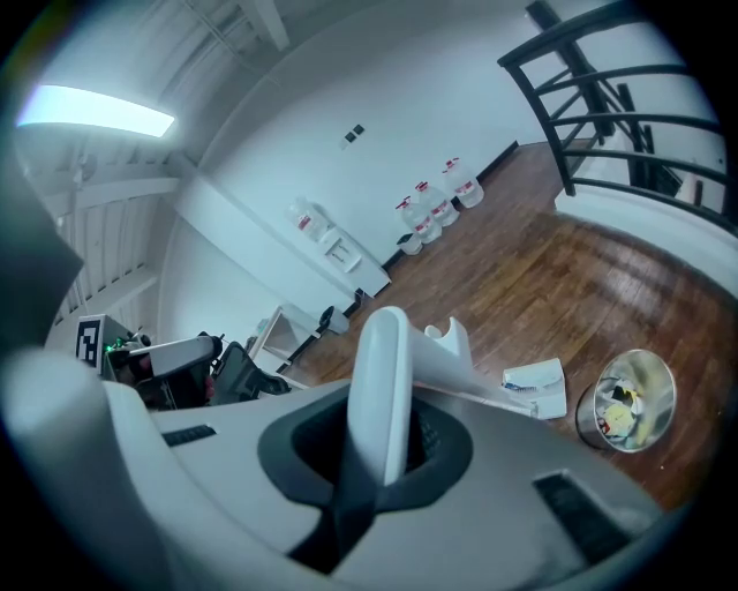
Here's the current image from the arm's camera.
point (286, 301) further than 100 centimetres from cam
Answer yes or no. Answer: Yes.
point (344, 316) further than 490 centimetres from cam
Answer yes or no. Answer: No.
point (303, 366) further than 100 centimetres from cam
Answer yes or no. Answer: Yes.
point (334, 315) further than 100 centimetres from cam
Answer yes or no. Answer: Yes.
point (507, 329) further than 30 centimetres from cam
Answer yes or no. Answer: Yes.
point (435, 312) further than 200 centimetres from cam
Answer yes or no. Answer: No.
